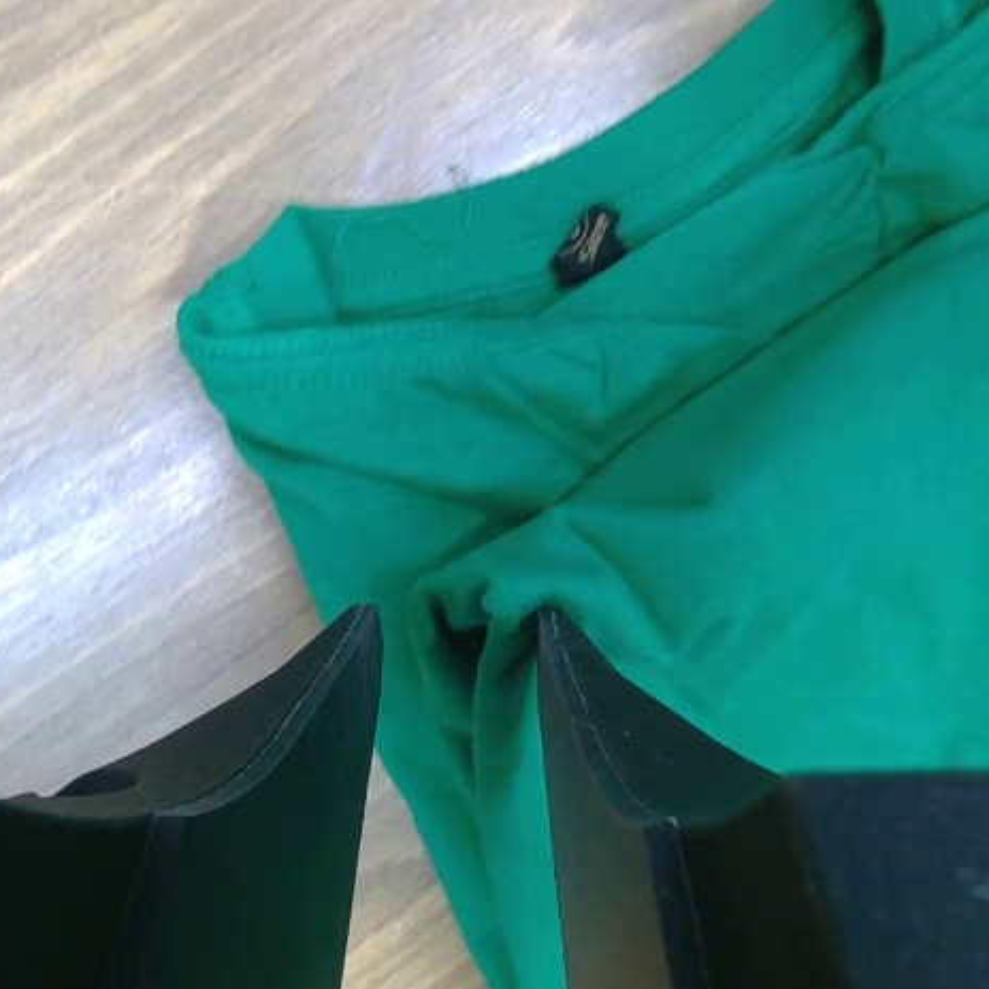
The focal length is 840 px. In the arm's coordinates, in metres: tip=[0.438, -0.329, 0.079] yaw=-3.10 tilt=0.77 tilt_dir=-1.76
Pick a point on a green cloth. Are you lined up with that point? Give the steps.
Green cloth: pixel (823, 455)
Where the gripper would land if lowered vertically: (430, 588)
Offset right in the image ≈ 0.091 m
Offset up in the image ≈ 0.027 m
Image right, in the arm's axes = (cos(yaw), sin(yaw)) = (cos(-3.10), sin(-3.10)) = (-0.999, -0.042)
Image up, in the arm's axes = (-sin(yaw), cos(yaw)) = (0.042, -0.999)
Move = offset right · image right + offset up · image up = 0.091 · (-0.999, -0.042) + 0.027 · (0.042, -0.999) = (-0.090, -0.031) m
Target = tip + move = (0.438, -0.329) + (-0.090, -0.031) = (0.348, -0.360) m
Distance to move = √((-0.090)² + (-0.031)²) = 0.095 m
Lined up (within 0.02 m)? 0.095 ≥ 0.02, so no
